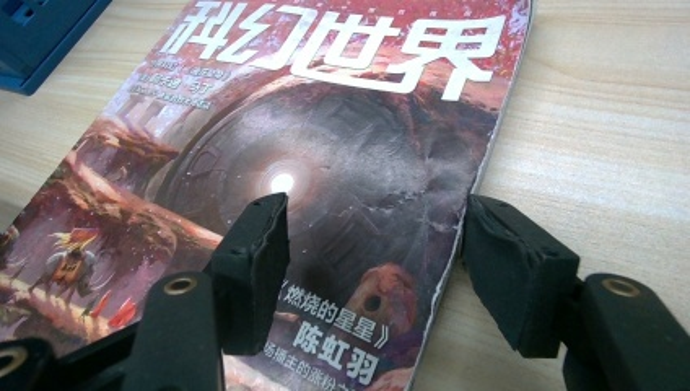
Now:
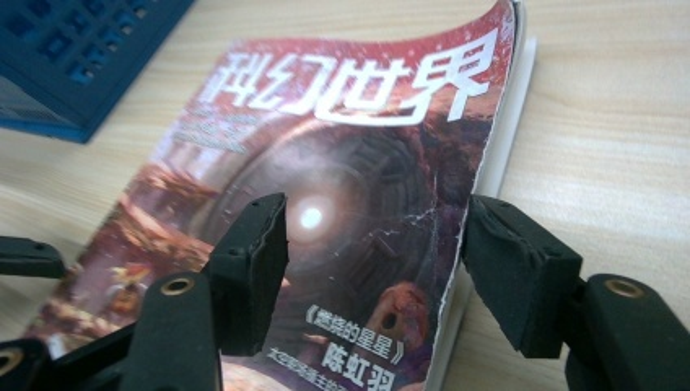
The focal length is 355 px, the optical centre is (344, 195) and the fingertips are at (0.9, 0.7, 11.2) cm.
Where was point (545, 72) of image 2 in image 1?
[543, 37]
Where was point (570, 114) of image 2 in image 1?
[566, 83]
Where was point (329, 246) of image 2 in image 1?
[302, 216]
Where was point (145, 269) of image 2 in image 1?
[93, 235]
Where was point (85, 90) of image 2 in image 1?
[29, 33]
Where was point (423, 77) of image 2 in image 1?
[415, 43]
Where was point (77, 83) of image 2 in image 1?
[19, 25]
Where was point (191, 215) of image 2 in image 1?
[147, 177]
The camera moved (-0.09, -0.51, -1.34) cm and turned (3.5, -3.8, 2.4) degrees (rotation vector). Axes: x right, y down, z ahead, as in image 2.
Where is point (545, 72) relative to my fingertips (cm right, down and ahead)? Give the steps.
In image 1: (543, 37)
Lens distortion: small
Corrected for the turn = (543, 37) rotated by (-3.5, 3.8, -2.4) degrees = (563, 48)
Disparity in y = 48 - 72 = -24 px
Pixels from centre = 48 - 195 = -147 px
Depth = (focal length × move down - pixels from centre × move ahead) / disparity = (355 × (-0.51) - (-147) × (-1.34)) / (-24) = (-181.05 - 196.98) / (-24) = -378.03 / (-24) = 15.8 cm
Right of the camera ≈ 9.1 cm
Down from the camera ≈ -5.5 cm
Offset = (right, down, depth) - fingertips = (9.1, -5.5, 15.8) - (0.9, 0.7, 11.2) = (8.2, -6.2, 4.6) cm
Between the fingers? no
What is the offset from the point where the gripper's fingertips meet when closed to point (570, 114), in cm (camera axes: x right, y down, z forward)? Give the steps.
In image 1: (566, 83)
Lens distortion: small
Corrected for the turn = (566, 83) rotated by (-3.5, 3.8, -2.4) degrees = (591, 92)
Disparity in y = 92 - 114 = -22 px
Pixels from centre = 92 - 195 = -103 px
Depth = (focal length × move down - pixels from centre × move ahead) / disparity = (355 × (-0.51) - (-103) × (-1.34)) / (-22) = (-181.05 - 138.02) / (-22) = -319.07 / (-22) = 14.5 cm
Right of the camera = (x - centre x) × depth / focal length = (570 - 344) × 14.5 / 355 = 9.2 cm
Down from the camera = (y - centre y) × depth / focal length = (114 - 195) × 14.5 / 355 = -3.3 cm
Offset = (right, down, depth) - fingertips = (9.2, -3.3, 14.5) - (0.9, 0.7, 11.2) = (8.3, -4.0, 3.3) cm
Between the fingers? no
